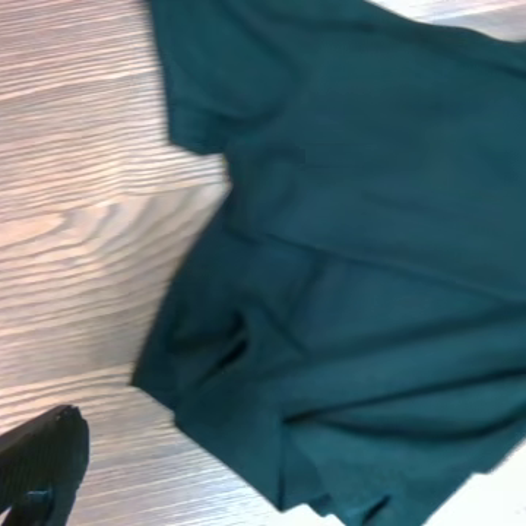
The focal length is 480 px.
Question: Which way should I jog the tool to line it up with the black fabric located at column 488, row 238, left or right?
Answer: Going by the photo, right.

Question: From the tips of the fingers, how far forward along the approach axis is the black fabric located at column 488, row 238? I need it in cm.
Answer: 28.1 cm ahead.

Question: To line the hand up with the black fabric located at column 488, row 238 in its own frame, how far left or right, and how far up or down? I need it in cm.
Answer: The gripper should go 13.8 cm to the right and 7.7 cm down.

